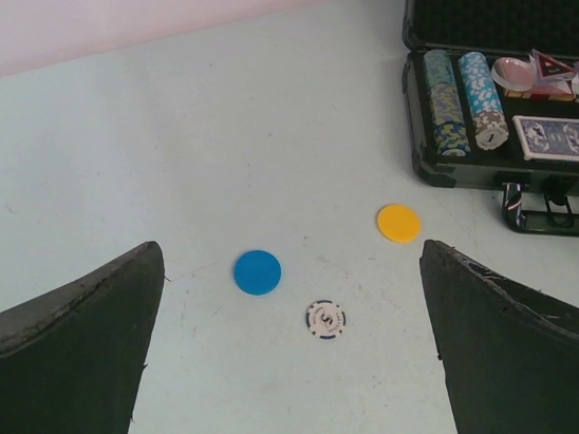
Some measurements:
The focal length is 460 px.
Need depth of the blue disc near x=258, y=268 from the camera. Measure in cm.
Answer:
48.5 cm
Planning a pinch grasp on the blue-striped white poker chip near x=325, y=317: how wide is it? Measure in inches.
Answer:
1.6 in
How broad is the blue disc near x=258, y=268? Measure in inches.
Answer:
1.9 in
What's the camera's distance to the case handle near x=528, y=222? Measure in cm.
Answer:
52.0 cm
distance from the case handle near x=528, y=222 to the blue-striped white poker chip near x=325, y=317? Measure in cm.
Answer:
26.2 cm
